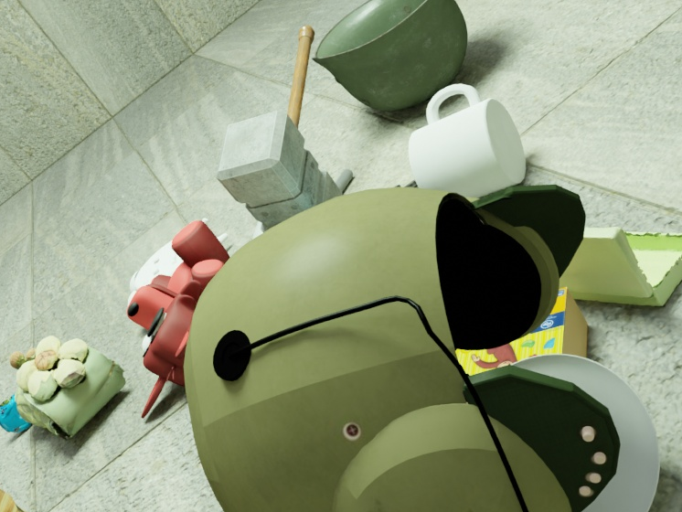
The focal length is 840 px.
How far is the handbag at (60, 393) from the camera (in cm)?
106.1
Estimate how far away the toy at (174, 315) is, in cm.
97.7
